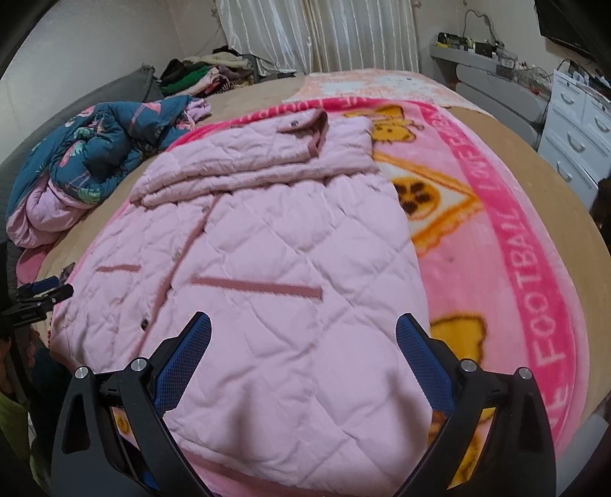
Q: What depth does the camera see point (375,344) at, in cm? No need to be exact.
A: ~16 centimetres
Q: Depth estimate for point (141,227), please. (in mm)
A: ~348 millimetres
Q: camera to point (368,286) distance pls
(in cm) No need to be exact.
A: ~19 centimetres
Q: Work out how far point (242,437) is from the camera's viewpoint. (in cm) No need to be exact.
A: ~12 centimetres
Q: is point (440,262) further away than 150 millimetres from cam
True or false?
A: true
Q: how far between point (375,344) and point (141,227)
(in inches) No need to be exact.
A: ~16 inches
